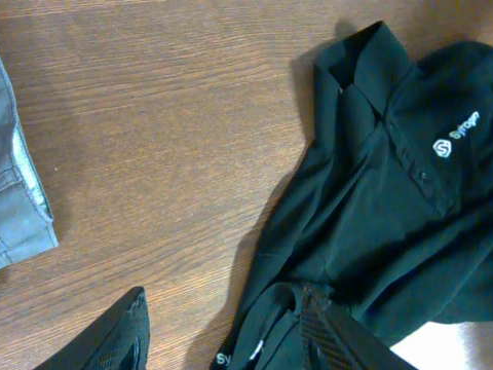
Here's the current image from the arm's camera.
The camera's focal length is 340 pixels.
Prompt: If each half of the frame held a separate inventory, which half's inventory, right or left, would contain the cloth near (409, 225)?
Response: right

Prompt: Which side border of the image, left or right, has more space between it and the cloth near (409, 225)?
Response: left

